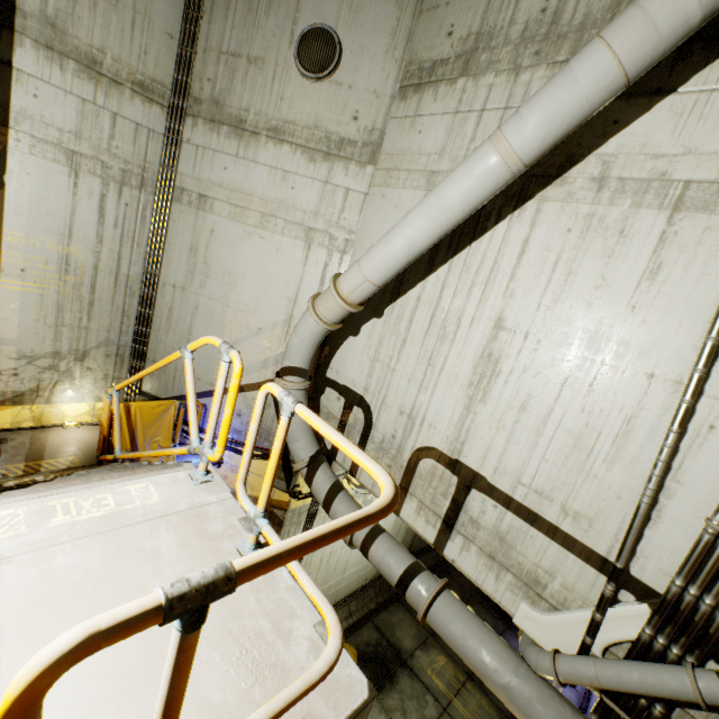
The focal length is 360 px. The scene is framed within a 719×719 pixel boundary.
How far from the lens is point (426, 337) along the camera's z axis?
547 cm

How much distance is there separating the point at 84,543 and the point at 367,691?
2.09 m

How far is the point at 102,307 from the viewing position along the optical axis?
7121 mm

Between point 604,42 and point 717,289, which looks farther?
point 717,289

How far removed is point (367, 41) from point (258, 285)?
4.50 m

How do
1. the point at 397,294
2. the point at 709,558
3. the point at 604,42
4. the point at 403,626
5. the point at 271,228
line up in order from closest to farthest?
the point at 604,42, the point at 709,558, the point at 397,294, the point at 271,228, the point at 403,626

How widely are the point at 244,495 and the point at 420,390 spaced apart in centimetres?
327

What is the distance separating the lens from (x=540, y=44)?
447cm

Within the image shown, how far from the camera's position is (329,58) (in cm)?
603

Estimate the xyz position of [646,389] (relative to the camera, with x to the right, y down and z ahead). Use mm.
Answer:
(2929, 304, 3668)

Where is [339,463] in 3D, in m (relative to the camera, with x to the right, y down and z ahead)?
(-0.36, 1.93, 6.66)

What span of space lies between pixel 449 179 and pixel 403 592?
17.2ft

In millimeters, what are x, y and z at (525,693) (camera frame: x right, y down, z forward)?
(1781, 3592, 3863)

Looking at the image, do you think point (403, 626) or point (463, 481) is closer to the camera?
point (463, 481)

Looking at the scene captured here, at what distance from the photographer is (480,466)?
15.9 ft

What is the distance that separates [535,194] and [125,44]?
276 inches

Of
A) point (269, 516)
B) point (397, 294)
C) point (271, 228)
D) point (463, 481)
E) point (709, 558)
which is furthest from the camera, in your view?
point (269, 516)

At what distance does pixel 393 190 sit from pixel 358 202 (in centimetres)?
73

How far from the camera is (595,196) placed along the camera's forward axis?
4.02 m

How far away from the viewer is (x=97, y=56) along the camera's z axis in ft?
19.0

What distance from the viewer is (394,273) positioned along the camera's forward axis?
465 centimetres

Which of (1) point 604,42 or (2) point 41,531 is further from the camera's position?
(1) point 604,42

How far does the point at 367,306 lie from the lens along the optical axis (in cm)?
631
